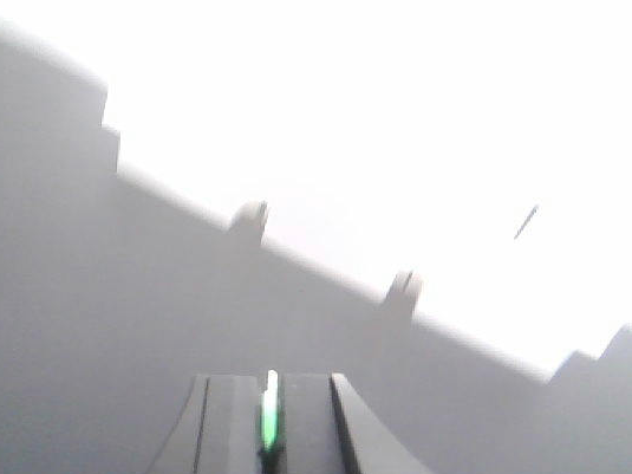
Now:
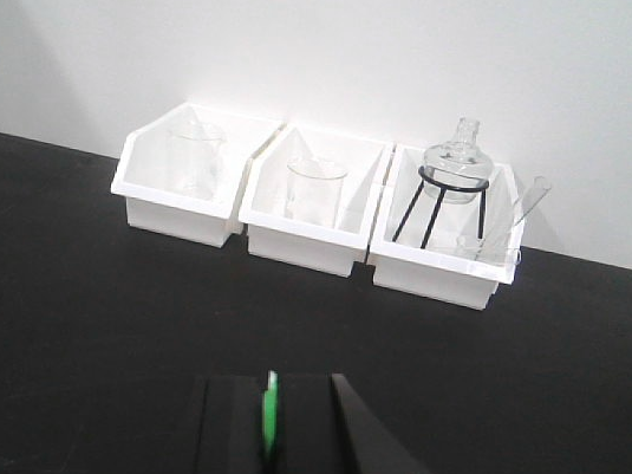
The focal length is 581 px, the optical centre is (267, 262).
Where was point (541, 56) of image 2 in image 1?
out of view
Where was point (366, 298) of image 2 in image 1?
[411, 344]
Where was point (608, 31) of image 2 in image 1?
out of view
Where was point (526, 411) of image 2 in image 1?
out of view
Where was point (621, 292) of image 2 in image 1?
out of view
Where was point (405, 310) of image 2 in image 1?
[462, 372]
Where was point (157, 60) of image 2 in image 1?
out of view
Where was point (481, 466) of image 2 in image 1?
out of view
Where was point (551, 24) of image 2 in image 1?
out of view
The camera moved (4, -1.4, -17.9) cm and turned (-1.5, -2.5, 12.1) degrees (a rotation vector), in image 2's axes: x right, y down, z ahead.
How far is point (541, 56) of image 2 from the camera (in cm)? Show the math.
In image 1: out of view, so can't triangulate
Depth by eye ≈ 73.1 cm
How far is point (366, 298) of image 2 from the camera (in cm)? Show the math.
In image 1: (411, 344)
Lens distortion: small
Corrected for the turn = (411, 344) rotated by (1.5, 2.5, -12.1) degrees = (450, 295)
Shift in x = 450 - 366 = 84 px
Pixels from centre = 450 - 267 = 183 px
Depth = (focal length × move right - pixels from centre × move ahead) / shift = (581 × 4 - 183 × (-17.9)) / 84 = (2324 - (-3275.7)) / 84 = 5599.7 / 84 = 66.7 cm
